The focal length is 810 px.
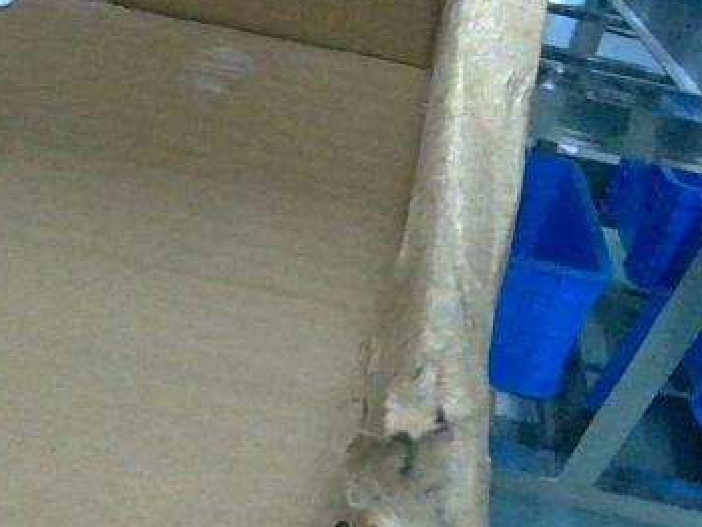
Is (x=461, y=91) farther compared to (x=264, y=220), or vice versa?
(x=264, y=220)

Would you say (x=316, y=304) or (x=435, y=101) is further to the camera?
(x=316, y=304)

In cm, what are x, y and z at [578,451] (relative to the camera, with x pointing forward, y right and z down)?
(87.9, 24.9, 20.7)

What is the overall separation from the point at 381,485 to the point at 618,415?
0.83 meters

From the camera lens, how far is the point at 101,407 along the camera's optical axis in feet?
0.82

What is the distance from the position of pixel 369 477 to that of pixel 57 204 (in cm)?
23.9

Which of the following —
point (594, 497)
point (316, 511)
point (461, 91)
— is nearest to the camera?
point (461, 91)

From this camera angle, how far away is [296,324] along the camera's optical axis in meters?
0.27

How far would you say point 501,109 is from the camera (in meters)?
0.10

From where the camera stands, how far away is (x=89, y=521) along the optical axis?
23.4cm

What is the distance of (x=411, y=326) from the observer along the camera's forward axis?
8.0 cm

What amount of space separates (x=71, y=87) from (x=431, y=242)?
10.08 inches

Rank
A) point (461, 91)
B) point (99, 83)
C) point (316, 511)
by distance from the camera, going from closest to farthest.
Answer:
1. point (461, 91)
2. point (316, 511)
3. point (99, 83)

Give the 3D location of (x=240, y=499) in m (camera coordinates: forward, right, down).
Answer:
(0.240, -0.034, 0.072)

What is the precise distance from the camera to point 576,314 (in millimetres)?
905

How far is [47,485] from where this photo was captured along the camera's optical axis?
238mm

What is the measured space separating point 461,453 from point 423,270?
0.02 metres

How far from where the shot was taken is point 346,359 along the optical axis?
0.867ft

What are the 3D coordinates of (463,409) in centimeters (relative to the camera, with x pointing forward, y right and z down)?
(7.2, 1.0, 1.3)

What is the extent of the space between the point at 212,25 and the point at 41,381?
0.504 ft

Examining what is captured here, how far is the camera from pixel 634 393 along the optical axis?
81.9 centimetres

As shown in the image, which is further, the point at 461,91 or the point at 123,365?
the point at 123,365
